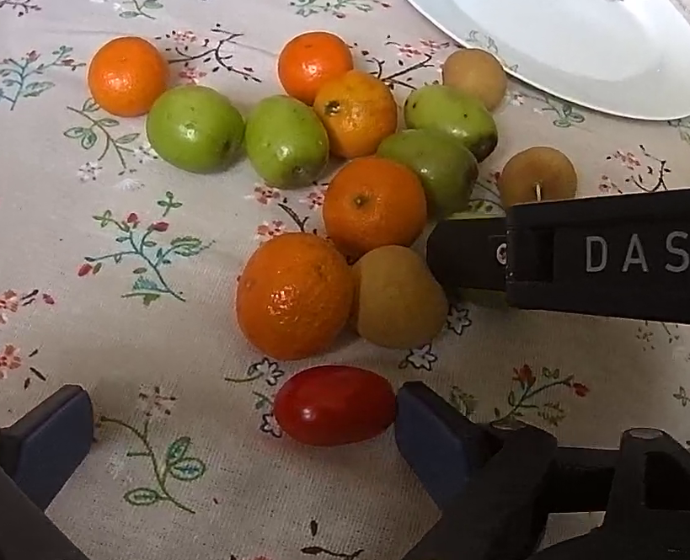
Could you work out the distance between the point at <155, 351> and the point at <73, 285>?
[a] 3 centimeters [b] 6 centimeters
[a] 3 centimeters
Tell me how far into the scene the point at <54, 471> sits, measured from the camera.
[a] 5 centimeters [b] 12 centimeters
[b] 12 centimeters
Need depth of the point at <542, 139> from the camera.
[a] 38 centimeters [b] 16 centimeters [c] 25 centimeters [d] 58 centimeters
[c] 25 centimeters
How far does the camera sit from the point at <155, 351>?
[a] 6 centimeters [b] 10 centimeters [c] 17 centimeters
[c] 17 centimeters
